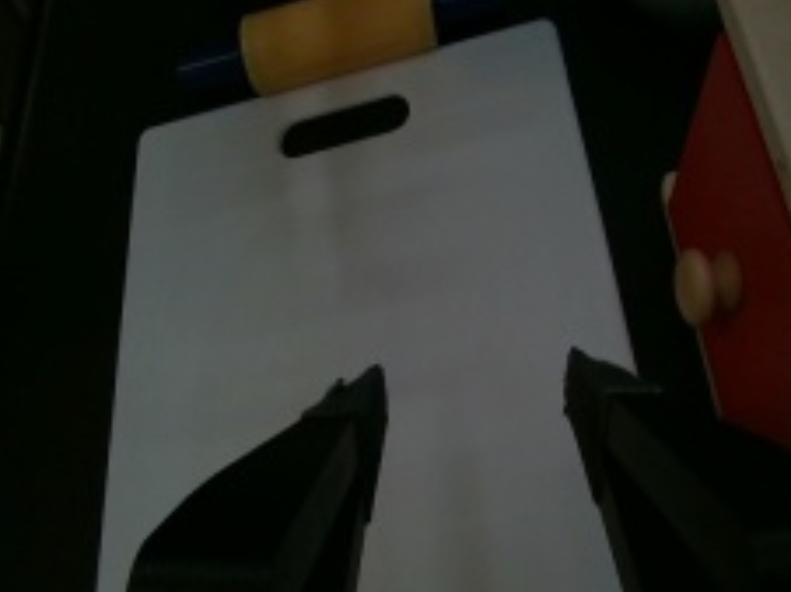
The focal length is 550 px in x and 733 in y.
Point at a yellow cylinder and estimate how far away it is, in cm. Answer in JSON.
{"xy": [383, 19], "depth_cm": 30.8}
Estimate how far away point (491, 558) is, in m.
0.237
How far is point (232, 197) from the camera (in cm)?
32.0
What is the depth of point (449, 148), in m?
0.309
